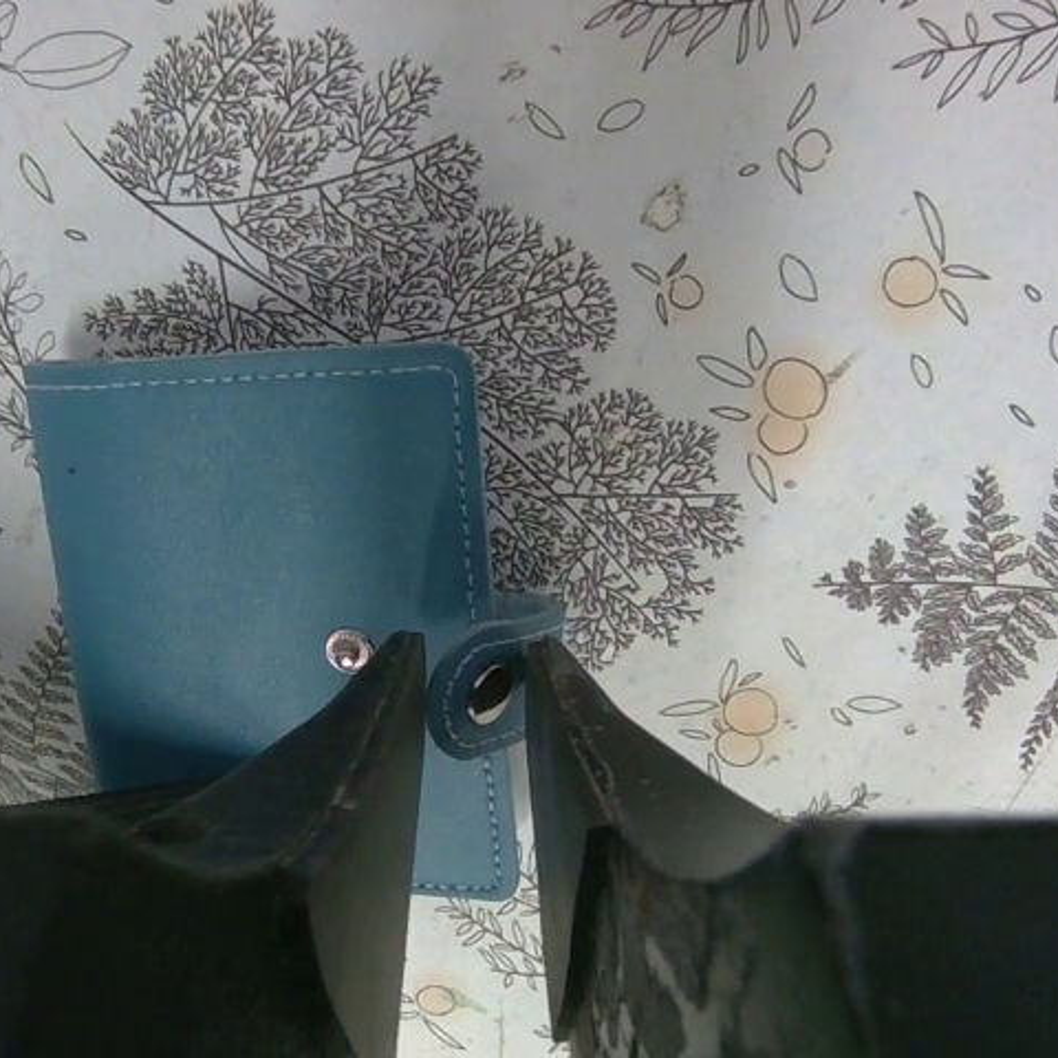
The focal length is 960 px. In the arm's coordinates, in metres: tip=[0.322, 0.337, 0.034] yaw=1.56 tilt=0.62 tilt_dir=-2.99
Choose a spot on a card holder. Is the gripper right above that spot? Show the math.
Card holder: pixel (258, 474)
Spot straight below the gripper: (473, 656)
Error right in the picture ~ -0.035 m
Error up in the picture ~ 0.027 m
Picture right, in the arm's axes = (cos(yaw), sin(yaw)) = (cos(1.56), sin(1.56)) = (0.011, 1.000)
Picture up, in the arm's axes = (-sin(yaw), cos(yaw)) = (-1.000, 0.011)
Move = error right * picture right + error up * picture up = -0.035 * (0.011, 1.000) + 0.027 * (-1.000, 0.011) = (-0.027, -0.035) m
Target = tip + move = (0.322, 0.337) + (-0.027, -0.035) = (0.295, 0.302) m
Distance to move = sqrt((-0.027)**2 + (-0.035)**2) = 0.044 m
Lined up (within 0.02 m)? 0.044 >= 0.02, so no
